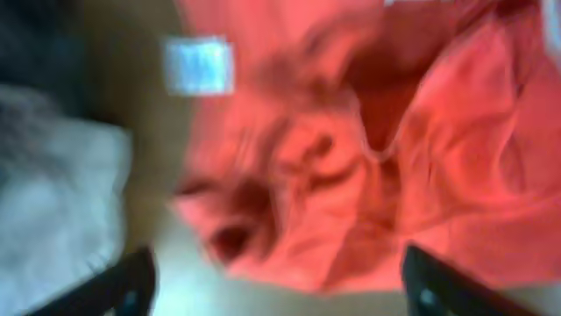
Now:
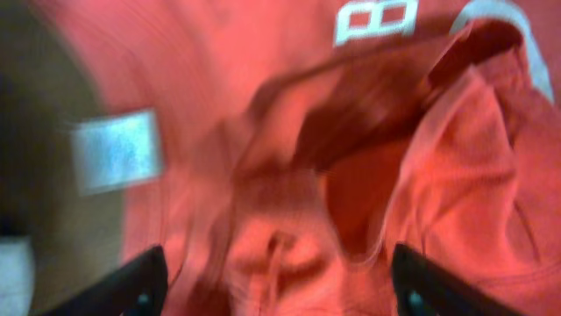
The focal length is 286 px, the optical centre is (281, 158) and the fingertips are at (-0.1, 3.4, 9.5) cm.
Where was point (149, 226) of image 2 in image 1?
[219, 130]
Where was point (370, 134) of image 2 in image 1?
[399, 74]
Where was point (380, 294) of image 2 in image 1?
[389, 202]
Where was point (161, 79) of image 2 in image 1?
[238, 12]
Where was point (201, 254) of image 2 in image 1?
[251, 154]
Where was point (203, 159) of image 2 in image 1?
[264, 79]
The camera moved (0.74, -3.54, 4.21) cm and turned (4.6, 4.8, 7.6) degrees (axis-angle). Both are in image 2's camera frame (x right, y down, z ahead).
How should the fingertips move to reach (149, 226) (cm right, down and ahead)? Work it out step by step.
Match in image 1: (219, 130)
Lens distortion: small
Corrected for the turn = (219, 130) rotated by (-4.6, -4.8, -7.6) degrees = (192, 163)
Disparity in y = 163 - 226 = -63 px
Pixels from centre = 163 - 158 = 5 px
Depth = (focal length · move down - pixels from centre · move ahead) / disparity = (286 · (-3.54) - 5 · 4.21) / (-63) = (-1012.44 - 21.05) / (-63) = -1033.49 / (-63) = 16.4 cm
Right of the camera = (x - centre x) · depth / focal length = (149 - 281) · 16.4 / 286 = -7.6 cm
Down from the camera = (y - centre y) · depth / focal length = (226 - 158) · 16.4 / 286 = 3.9 cm
Offset = (right, down, depth) - fingertips = (-7.6, 3.9, 16.4) - (-0.1, 3.4, 9.5) = (-7.5, 0.5, 6.9) cm
If I closed now, would that point be between the fingertips? no
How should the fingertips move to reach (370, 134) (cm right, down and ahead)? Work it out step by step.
Match in image 1: (399, 74)
Lens distortion: small
Corrected for the turn = (399, 74) rotated by (-4.6, -4.8, -7.6) degrees = (360, 88)
Disparity in y = 88 - 134 = -46 px
Pixels from centre = 88 - 158 = -70 px
Depth = (focal length · move down - pixels from centre · move ahead) / disparity = (286 · (-3.54) - (-70) · 4.21) / (-46) = (-1012.44 - (-294.7)) / (-46) = -717.74 / (-46) = 15.6 cm
Right of the camera = (x - centre x) · depth / focal length = (370 - 281) · 15.6 / 286 = 4.9 cm
Down from the camera = (y - centre y) · depth / focal length = (134 - 158) · 15.6 / 286 = -1.3 cm
Offset = (right, down, depth) - fingertips = (4.9, -1.3, 15.6) - (-0.1, 3.4, 9.5) = (5.0, -4.7, 6.1) cm
If I closed now, would that point be between the fingertips? no
